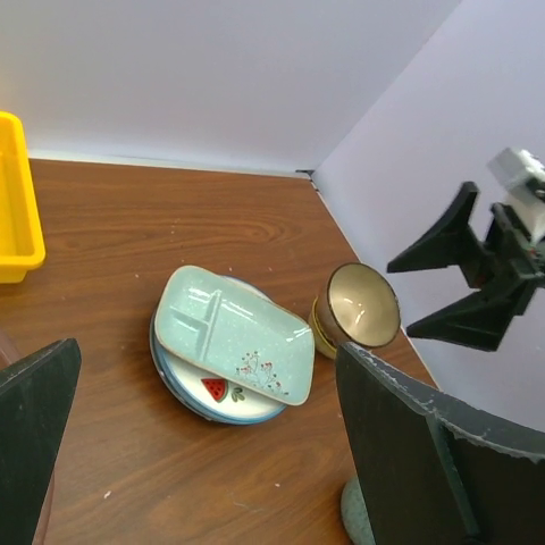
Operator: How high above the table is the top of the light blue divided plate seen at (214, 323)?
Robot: ~75 mm
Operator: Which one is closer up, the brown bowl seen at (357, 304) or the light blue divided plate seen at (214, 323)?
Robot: the light blue divided plate
